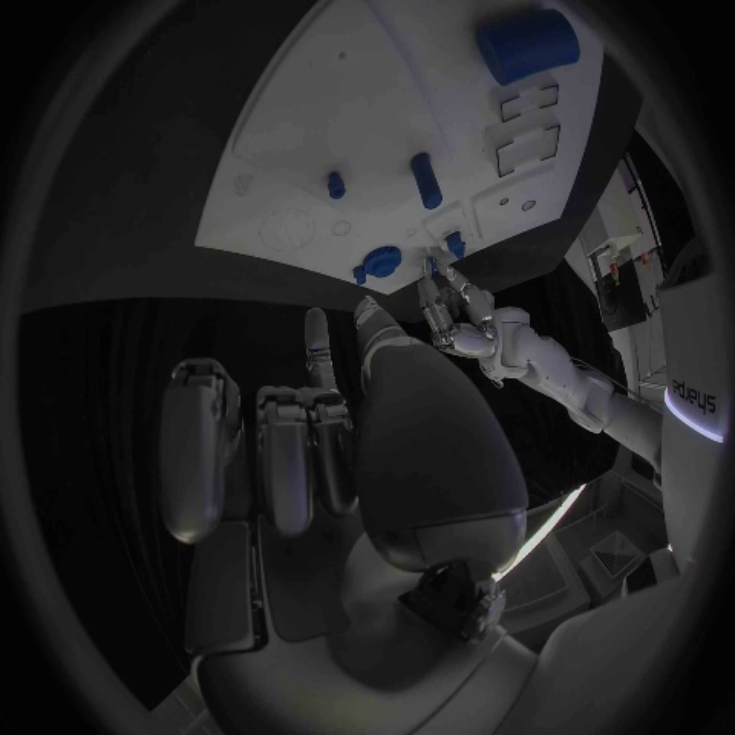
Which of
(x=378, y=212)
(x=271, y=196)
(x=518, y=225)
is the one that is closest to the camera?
(x=271, y=196)

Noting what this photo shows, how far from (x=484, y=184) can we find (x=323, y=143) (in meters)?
0.185

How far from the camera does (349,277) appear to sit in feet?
1.136

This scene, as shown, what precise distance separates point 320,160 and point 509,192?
0.219 m

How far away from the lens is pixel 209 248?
0.176m

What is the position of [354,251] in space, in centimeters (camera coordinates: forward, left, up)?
(27.5, 1.2, 13.1)

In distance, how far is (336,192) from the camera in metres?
0.135

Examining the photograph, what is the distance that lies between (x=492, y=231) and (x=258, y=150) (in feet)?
1.090

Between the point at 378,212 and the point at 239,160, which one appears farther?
the point at 378,212

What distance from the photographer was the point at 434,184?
0.426 ft

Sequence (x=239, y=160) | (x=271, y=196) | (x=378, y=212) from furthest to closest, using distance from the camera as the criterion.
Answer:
(x=378, y=212) → (x=271, y=196) → (x=239, y=160)

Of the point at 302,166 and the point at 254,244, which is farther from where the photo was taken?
the point at 254,244

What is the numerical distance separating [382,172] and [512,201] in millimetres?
188

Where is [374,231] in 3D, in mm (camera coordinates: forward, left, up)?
(239, -15, 137)

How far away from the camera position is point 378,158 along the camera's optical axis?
129mm

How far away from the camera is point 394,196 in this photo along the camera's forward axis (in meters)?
0.171

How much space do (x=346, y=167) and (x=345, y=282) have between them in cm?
23.0

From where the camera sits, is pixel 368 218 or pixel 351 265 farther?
pixel 351 265

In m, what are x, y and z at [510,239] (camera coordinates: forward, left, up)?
(0.299, -0.277, 0.191)

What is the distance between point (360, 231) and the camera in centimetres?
23.4

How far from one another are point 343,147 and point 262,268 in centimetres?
18.1

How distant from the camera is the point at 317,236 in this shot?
0.223 metres

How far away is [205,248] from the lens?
0.174 meters
